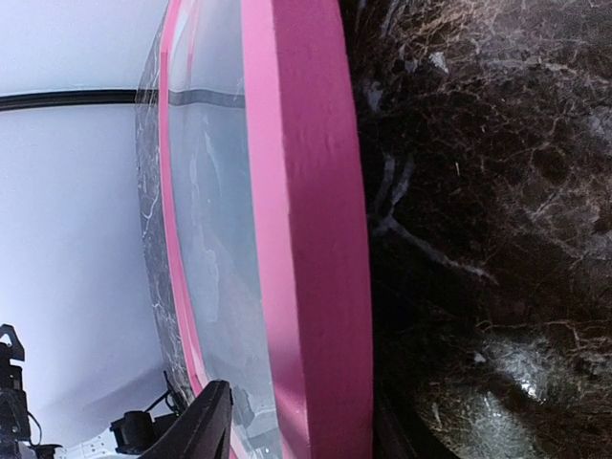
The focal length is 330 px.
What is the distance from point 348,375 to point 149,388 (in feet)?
2.75

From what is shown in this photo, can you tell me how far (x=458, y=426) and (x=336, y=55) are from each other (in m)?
0.12

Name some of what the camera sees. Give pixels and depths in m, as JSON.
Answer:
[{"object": "glossy pane", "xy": [205, 239], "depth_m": 0.270}]

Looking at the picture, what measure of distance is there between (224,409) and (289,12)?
11.4cm

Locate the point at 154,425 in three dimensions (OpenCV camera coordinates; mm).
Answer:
(-283, 386, 528)

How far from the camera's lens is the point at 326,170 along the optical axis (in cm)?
7.2

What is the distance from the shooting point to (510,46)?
2.70 inches

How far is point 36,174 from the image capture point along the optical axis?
608mm

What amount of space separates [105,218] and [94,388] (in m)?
0.43

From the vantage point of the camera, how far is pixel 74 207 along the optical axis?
0.66 meters

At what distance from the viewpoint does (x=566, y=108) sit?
2.34 inches

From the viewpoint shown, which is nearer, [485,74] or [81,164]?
[485,74]

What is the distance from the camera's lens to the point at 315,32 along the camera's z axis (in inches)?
2.77

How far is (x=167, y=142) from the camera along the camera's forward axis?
34.8cm

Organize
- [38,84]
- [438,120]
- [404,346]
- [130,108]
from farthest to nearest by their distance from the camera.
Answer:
[130,108]
[38,84]
[404,346]
[438,120]

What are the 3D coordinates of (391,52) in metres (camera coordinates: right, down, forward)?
(0.034, -0.065, 0.104)

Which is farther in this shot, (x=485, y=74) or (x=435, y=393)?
(x=435, y=393)

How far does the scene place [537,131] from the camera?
0.222 feet
